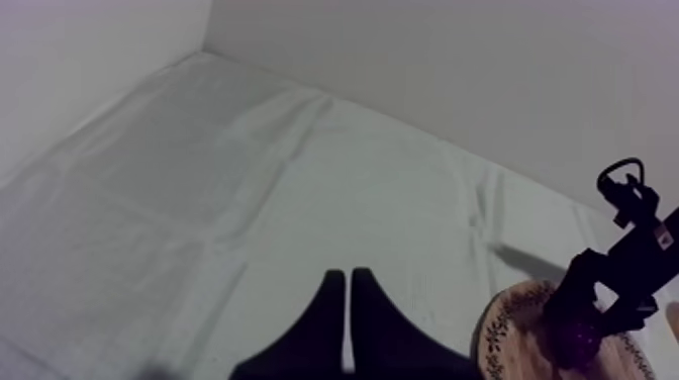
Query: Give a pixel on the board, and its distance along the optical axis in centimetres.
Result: (505, 321), 37.6 cm
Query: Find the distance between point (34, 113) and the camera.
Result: 34.3 cm.
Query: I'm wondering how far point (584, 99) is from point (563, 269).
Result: 31.7 cm.
